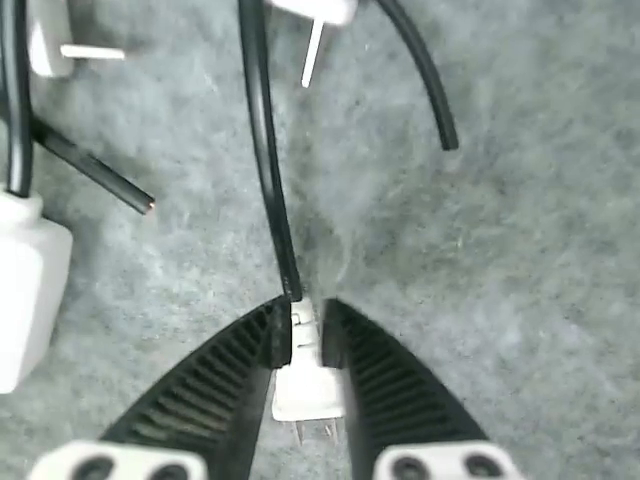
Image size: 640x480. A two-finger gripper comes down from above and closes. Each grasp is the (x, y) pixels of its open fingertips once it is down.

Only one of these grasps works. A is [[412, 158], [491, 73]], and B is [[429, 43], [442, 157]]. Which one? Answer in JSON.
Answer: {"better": "A", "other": "slips"}

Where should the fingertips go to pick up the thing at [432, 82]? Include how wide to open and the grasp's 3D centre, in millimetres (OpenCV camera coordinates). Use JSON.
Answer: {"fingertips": [[382, 122], [492, 83]], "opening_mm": 26, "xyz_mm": [25, -32, 107]}

